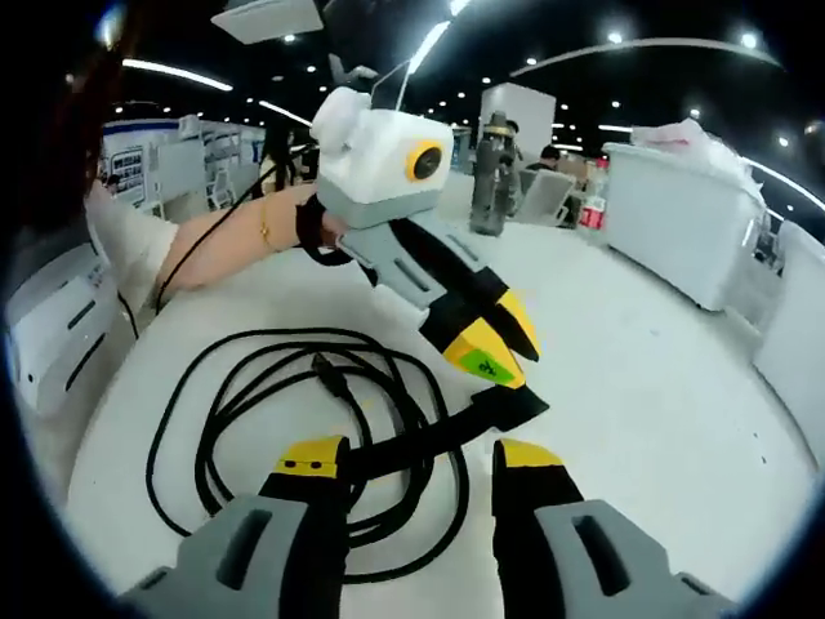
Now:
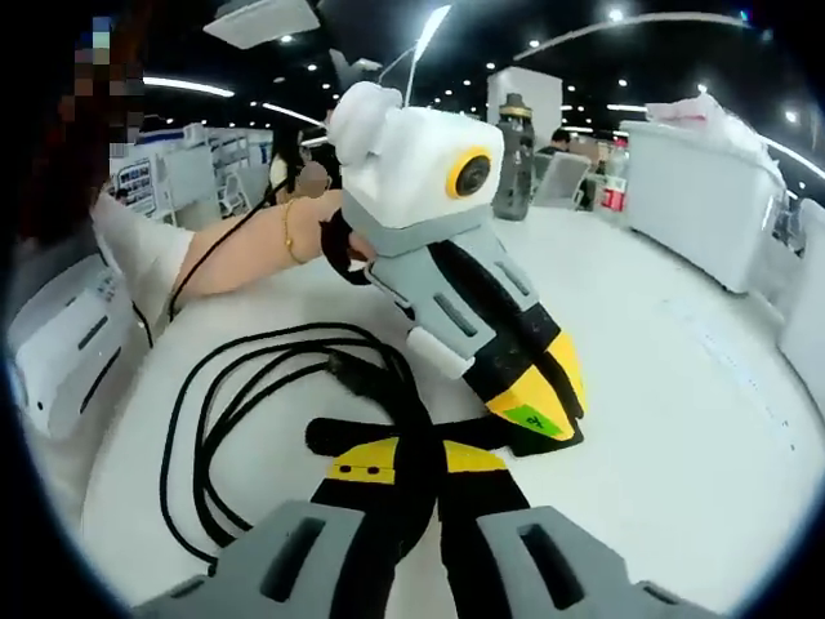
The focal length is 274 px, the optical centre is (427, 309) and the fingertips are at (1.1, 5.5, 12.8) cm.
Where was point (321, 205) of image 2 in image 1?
[299, 192]
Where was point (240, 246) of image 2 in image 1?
[223, 237]
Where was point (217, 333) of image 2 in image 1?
[201, 327]
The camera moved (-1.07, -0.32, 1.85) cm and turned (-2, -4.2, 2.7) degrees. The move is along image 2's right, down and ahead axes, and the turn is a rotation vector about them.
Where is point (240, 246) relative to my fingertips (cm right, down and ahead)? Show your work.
Match in image 1: (223, 237)
Lens distortion: too large to triangulate
Depth by eye ≈ 21.7 cm
Right of the camera ≈ -18.3 cm
Down from the camera ≈ -6.1 cm
From the fingertips = (right, down, depth) - fingertips = (-18.3, -6.1, 21.7) - (1.1, 5.5, 12.8) = (-19.4, -11.6, 8.9) cm
Is that point where the fingertips would close? no
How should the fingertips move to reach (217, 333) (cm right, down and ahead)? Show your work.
Match in image 1: (201, 327)
Lens distortion: too large to triangulate
Depth by eye ≈ 19.5 cm
Right of the camera ≈ -19.2 cm
Down from the camera ≈ 2.2 cm
From the fingertips = (right, down, depth) - fingertips = (-19.2, 2.2, 19.5) - (1.1, 5.5, 12.8) = (-20.3, -3.3, 6.7) cm
Is that point where the fingertips would close? no
